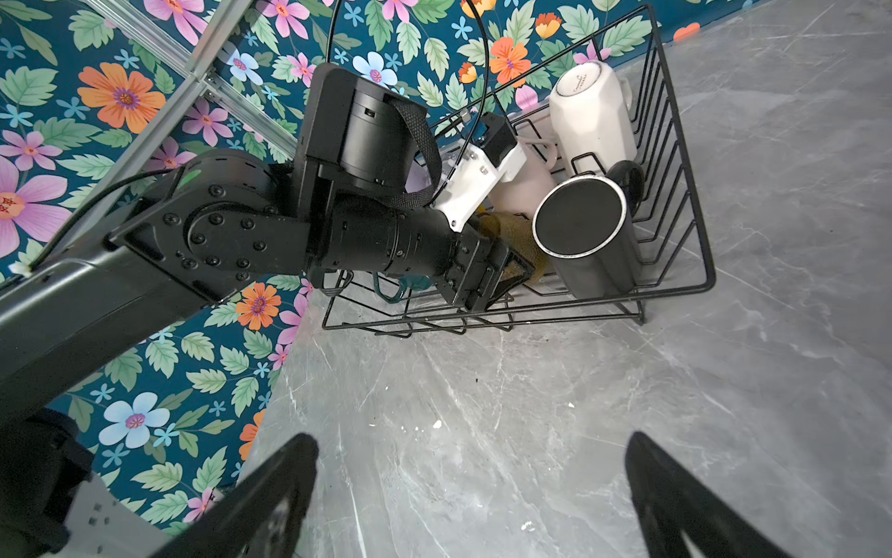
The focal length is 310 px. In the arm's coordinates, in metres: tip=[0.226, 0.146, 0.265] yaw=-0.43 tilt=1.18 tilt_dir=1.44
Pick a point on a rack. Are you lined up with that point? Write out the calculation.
Rack: pixel (661, 245)
Spot straight below the gripper: (642, 483)
Gap right in the image: about 0.082 m
Gap up in the image: about 0.202 m
Image right, in the arm's axes = (cos(yaw), sin(yaw)) = (cos(-0.43), sin(-0.43)) = (0.909, -0.417)
Image up, in the arm's axes = (-sin(yaw), cos(yaw)) = (0.417, 0.909)
Move = gap right * image right + gap up * image up = 0.082 * (0.909, -0.417) + 0.202 * (0.417, 0.909) = (0.159, 0.149) m
Goal = tip + move = (0.226, 0.146) + (0.159, 0.149) = (0.385, 0.295) m
Length of the move = sqrt(0.159^2 + 0.149^2) = 0.218 m
Lined up (within 0.02 m)? 0.218 >= 0.02, so no
